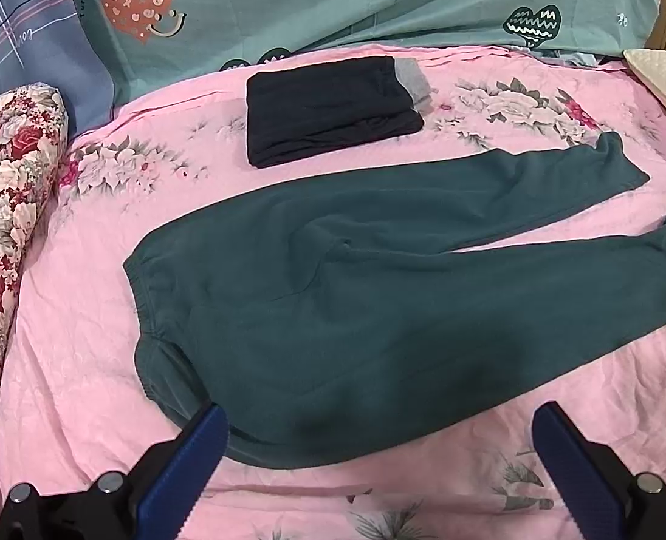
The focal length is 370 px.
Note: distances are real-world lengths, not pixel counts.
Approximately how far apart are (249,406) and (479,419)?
17.9 centimetres

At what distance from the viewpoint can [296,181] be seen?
0.43 m

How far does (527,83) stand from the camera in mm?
544

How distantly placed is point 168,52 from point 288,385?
0.67 m

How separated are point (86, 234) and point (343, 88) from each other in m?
0.41

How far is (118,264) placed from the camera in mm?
406

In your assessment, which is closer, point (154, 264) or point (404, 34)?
point (154, 264)

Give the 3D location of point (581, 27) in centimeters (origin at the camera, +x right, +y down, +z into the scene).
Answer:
(52.9, -57.2, 57.1)

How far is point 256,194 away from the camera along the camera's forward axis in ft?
1.39

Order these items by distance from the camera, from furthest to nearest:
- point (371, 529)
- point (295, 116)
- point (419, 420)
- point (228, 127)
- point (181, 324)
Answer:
1. point (228, 127)
2. point (295, 116)
3. point (181, 324)
4. point (419, 420)
5. point (371, 529)

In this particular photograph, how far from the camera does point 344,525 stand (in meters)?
0.21

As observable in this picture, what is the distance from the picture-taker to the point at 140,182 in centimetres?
48.7

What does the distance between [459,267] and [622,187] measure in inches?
11.84

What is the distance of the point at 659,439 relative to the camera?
193 mm

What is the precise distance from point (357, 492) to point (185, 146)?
517 millimetres

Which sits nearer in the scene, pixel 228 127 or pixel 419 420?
pixel 419 420

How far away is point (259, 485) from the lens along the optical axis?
0.24 meters

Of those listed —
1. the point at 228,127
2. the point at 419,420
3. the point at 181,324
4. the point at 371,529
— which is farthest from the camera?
the point at 228,127

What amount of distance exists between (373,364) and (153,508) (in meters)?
0.23

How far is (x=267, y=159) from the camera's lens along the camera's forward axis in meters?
0.46

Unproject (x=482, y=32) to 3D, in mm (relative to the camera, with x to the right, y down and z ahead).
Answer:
(276, -483, 592)

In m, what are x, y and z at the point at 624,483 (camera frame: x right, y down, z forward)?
(0.064, 0.047, 0.053)
